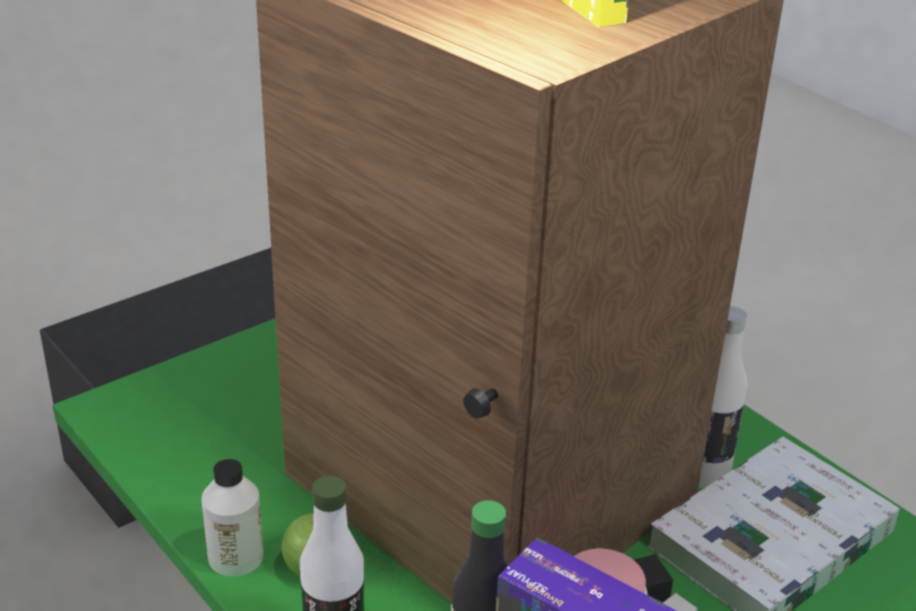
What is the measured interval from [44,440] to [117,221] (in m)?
1.002

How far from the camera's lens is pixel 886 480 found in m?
2.925

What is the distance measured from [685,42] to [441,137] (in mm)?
222

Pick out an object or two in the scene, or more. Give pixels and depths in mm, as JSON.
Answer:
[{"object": "book", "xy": [773, 530], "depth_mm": 1415}]

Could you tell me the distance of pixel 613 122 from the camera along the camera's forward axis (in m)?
1.057

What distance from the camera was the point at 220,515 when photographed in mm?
1335

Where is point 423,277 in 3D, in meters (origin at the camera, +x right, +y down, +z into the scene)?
(-0.032, -0.026, 1.172)

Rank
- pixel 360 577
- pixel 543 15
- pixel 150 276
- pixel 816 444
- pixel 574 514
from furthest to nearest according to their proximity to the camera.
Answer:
pixel 150 276
pixel 816 444
pixel 574 514
pixel 360 577
pixel 543 15

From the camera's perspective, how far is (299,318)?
1.357 meters

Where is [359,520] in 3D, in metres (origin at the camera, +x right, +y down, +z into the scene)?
(-0.110, 0.240, 1.432)

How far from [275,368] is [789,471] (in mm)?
668

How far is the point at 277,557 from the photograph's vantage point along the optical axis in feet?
4.623

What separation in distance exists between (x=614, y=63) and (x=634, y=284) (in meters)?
0.247

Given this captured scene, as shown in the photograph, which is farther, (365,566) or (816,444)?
(816,444)

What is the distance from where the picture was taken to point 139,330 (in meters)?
2.698

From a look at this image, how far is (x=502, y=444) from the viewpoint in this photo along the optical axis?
1183mm

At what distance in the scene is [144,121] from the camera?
14.266 ft

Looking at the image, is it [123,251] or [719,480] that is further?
[123,251]
